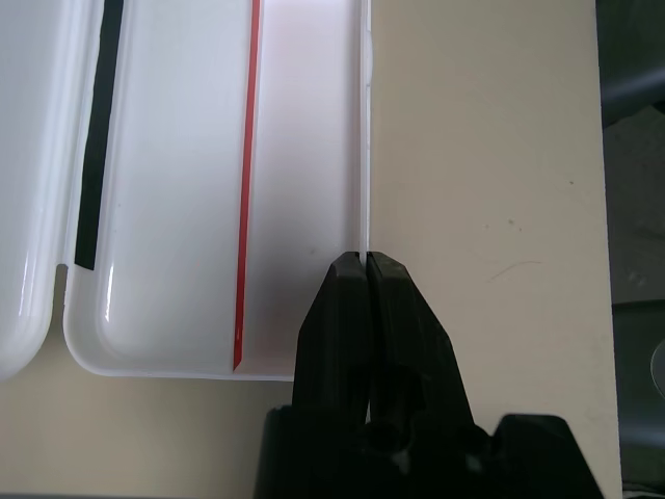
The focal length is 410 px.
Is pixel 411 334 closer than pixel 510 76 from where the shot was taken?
Yes

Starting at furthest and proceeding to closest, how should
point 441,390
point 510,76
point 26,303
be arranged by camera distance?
1. point 510,76
2. point 26,303
3. point 441,390

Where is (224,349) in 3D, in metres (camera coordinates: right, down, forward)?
(-0.033, 0.030, 0.125)

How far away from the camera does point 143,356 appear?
0.400 feet

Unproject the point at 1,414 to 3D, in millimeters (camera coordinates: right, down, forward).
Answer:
(-102, 50, 125)

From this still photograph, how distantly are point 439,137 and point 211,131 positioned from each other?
0.247 feet

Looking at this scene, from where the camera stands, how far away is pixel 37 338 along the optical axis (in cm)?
11.1

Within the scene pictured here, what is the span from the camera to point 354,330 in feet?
0.27

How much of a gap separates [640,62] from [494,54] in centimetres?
22.5

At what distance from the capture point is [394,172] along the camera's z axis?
134 millimetres

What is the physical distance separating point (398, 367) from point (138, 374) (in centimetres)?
8.5

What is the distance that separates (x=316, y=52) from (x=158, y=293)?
0.313 ft

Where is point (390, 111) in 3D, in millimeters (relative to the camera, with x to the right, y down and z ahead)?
(19, -47, 138)

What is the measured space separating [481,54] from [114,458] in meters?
0.17

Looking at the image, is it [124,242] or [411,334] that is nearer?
[411,334]

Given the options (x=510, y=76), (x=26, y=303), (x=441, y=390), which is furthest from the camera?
(x=510, y=76)

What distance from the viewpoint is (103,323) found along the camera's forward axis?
120 millimetres

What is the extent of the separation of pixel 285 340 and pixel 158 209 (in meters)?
0.06

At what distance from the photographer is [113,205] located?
0.13 m

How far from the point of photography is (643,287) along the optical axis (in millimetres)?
743

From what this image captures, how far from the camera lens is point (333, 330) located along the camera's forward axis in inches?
3.26

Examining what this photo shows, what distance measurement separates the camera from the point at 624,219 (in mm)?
774
